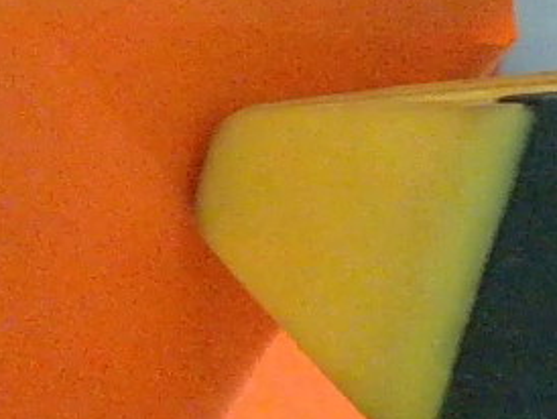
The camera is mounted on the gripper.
Operator: Estimate depth: the point at (468, 320). (Unit: inches)
Robot: 3 inches.
Operator: 8.2 inches — is the point at (393, 13) closer than that to the camera?
Robot: Yes.
Operator: Work out how far the point at (281, 234) is from the camera's viewpoint. (Unit: inches)
Robot: 3 inches.
Operator: Which is the far one, the point at (163, 236) or the point at (366, 188)?
Robot: The point at (163, 236).
